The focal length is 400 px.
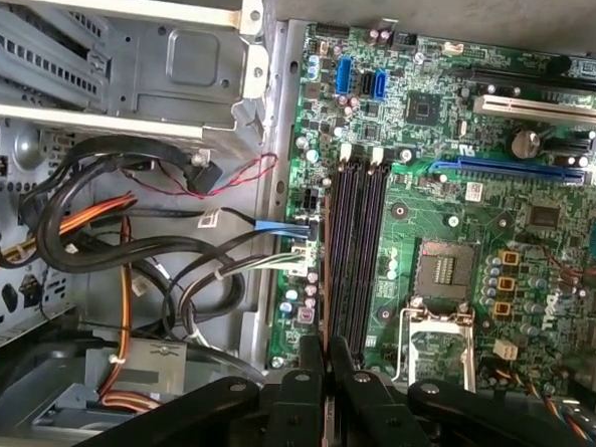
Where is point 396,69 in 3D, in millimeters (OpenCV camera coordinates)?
(67, -104, 269)

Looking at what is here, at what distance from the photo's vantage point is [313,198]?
10.59 inches

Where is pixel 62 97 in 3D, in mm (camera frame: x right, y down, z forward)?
(-132, -71, 221)

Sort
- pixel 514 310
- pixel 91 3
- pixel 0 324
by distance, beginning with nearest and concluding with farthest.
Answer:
pixel 91 3
pixel 0 324
pixel 514 310

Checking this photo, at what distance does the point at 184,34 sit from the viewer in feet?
0.91

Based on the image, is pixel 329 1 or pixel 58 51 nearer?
pixel 58 51

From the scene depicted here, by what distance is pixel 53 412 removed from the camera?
0.923 feet

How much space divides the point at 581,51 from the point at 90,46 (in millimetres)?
325

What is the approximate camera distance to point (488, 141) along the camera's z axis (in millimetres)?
277

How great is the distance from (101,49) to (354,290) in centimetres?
23.4

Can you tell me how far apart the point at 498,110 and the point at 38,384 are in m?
0.33

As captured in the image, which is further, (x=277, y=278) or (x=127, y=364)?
(x=277, y=278)

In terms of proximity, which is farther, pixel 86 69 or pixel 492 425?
pixel 86 69

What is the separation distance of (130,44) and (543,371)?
381 mm

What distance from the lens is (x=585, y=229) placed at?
28.7 centimetres

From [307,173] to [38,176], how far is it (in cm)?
16.6

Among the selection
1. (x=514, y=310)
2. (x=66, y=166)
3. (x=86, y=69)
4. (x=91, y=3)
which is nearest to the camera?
(x=91, y=3)

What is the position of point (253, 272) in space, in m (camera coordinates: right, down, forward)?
(-0.032, 0.036, 0.289)

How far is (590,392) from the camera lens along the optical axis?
10.83 inches

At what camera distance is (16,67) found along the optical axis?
0.18 metres

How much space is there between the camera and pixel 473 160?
27.1 cm

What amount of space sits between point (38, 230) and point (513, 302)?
0.983ft

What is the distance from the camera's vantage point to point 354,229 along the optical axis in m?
0.28
